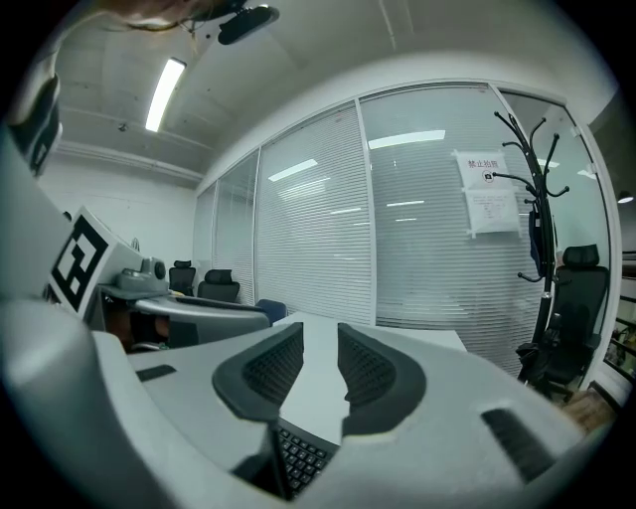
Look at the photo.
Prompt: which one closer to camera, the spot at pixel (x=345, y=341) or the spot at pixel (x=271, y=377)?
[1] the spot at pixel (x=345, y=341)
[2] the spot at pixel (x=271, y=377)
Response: 2

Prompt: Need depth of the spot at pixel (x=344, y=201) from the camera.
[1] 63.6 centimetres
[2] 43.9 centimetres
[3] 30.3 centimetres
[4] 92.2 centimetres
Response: 4

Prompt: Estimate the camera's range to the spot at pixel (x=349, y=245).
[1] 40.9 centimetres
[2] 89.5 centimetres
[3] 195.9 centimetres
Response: 2

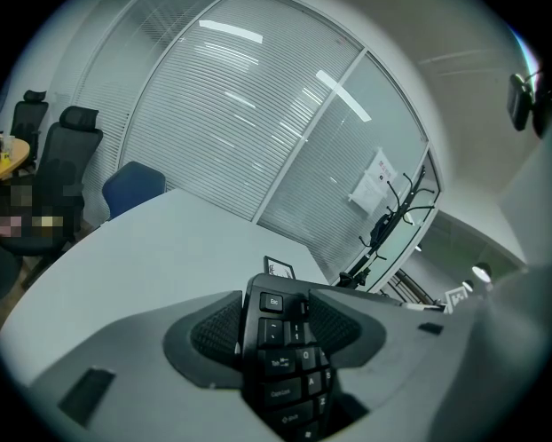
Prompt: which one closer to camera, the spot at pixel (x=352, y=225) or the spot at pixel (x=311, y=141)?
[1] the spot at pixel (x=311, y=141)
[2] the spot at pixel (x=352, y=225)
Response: 1

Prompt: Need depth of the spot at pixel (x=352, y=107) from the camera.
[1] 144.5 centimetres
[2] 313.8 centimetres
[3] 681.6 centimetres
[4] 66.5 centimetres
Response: 4

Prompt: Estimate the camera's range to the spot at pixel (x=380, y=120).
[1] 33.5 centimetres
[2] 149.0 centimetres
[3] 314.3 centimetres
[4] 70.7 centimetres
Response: 4

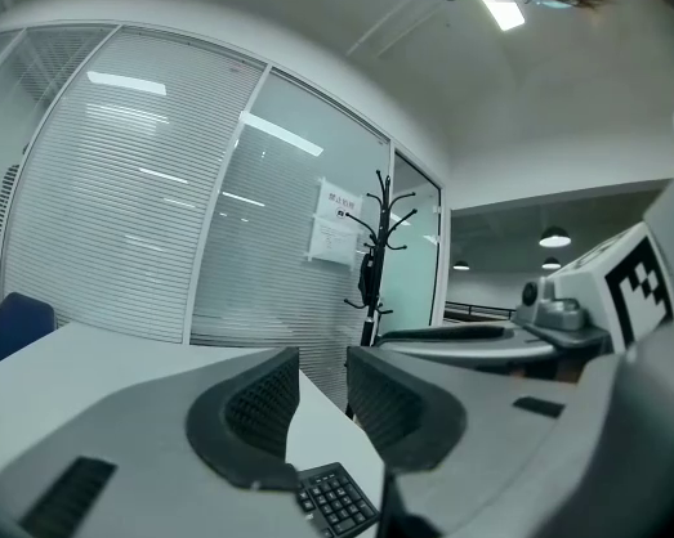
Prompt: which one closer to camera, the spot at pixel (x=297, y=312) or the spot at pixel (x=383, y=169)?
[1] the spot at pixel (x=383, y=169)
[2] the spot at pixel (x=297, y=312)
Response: 2

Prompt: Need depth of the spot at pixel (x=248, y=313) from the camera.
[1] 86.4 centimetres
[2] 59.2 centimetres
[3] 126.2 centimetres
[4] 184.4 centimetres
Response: 1

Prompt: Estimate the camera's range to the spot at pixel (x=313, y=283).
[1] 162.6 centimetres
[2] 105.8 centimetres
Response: 2

